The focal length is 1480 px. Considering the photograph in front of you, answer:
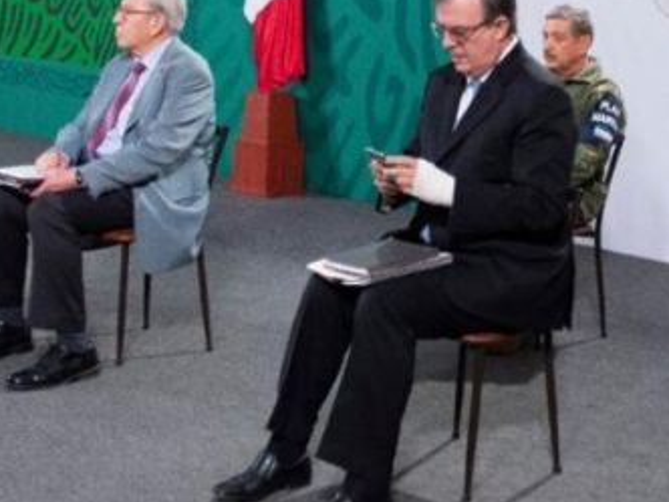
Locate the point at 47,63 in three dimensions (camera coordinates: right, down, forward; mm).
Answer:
(-1877, -1225, 9726)

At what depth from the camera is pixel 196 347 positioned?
4.61 metres

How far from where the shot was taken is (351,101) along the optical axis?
303 inches

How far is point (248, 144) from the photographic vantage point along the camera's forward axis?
25.2ft

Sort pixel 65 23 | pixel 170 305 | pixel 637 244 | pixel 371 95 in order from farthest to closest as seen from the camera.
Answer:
pixel 65 23 → pixel 371 95 → pixel 637 244 → pixel 170 305

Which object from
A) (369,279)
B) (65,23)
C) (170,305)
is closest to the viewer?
(369,279)

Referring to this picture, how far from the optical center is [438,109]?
343 centimetres

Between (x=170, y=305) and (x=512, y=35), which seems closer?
(x=512, y=35)

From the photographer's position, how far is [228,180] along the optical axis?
26.4 feet

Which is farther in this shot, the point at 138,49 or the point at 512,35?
the point at 138,49

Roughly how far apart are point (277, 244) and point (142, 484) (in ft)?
9.93

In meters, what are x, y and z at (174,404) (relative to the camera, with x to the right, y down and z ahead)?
(-0.43, 0.42, 4.02)

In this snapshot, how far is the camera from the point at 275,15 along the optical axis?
7702 millimetres

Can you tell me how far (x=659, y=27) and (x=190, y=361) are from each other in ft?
9.12

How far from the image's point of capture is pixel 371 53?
7538 millimetres

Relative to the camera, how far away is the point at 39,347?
4.51 meters

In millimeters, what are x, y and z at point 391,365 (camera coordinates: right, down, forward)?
(121, 240, 3082)

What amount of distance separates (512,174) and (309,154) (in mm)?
4719

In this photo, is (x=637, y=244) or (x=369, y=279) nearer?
(x=369, y=279)

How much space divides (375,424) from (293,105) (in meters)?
4.87

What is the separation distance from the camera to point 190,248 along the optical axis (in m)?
4.25

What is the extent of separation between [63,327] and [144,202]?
41 centimetres

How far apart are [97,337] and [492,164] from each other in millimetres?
1888
